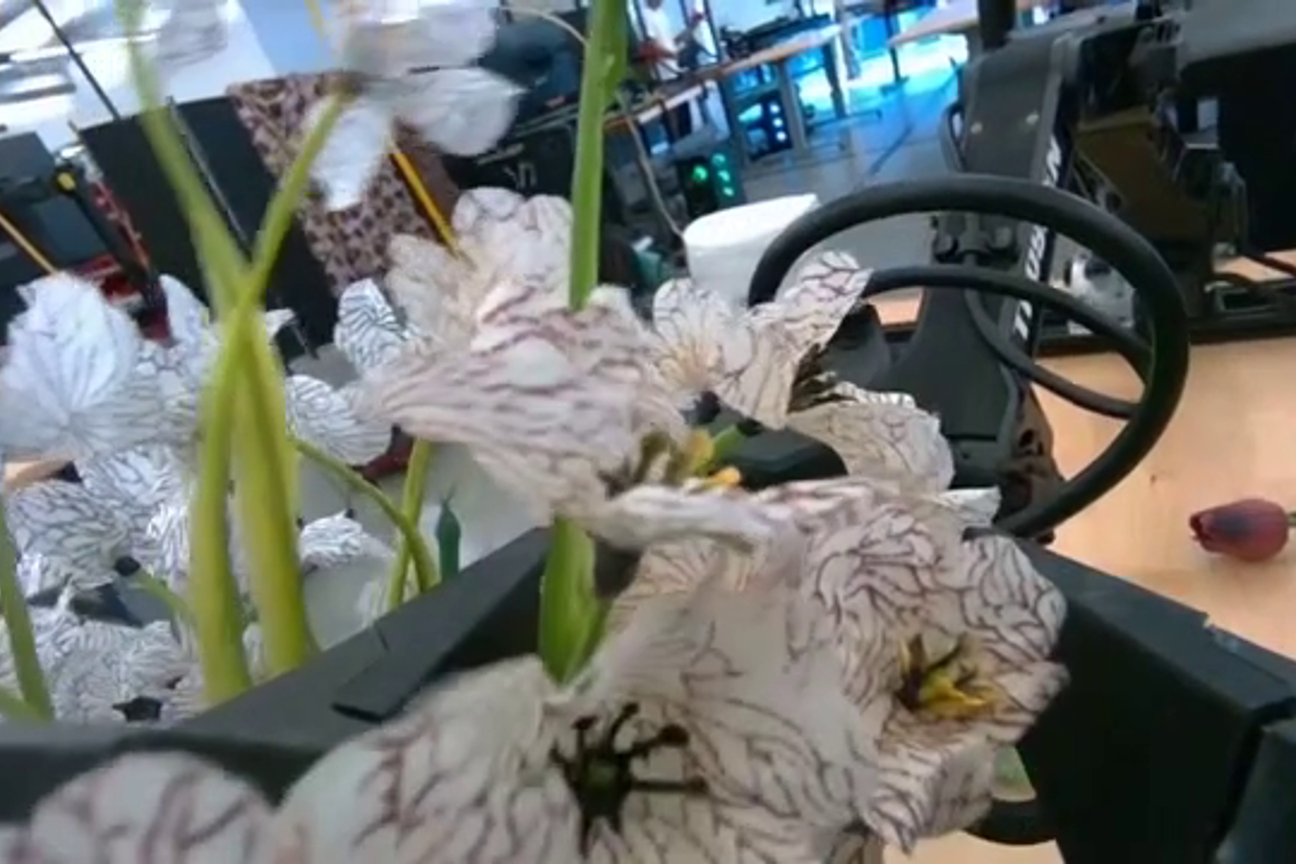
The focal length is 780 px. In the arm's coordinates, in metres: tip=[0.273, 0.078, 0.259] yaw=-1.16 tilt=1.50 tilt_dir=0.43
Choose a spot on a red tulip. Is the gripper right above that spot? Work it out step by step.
Red tulip: pixel (1242, 529)
Spot straight below the gripper: below the image
Gap right in the image: about 0.227 m
Gap up in the image: about 0.266 m
Image right, in the arm's axes = (cos(yaw), sin(yaw)) = (cos(-1.16), sin(-1.16)) = (0.399, -0.917)
Image up, in the arm's axes = (-sin(yaw), cos(yaw)) = (0.917, 0.399)
Move = gap right * image right + gap up * image up = 0.227 * (0.399, -0.917) + 0.266 * (0.917, 0.399) = (0.334, -0.102) m
New position = tip + move = (0.273, 0.078) + (0.334, -0.102) = (0.607, -0.024) m
Distance to move = sqrt(0.334^2 + (-0.102)^2) = 0.349 m
Lined up (within 0.02 m)? 0.349 >= 0.02, so no
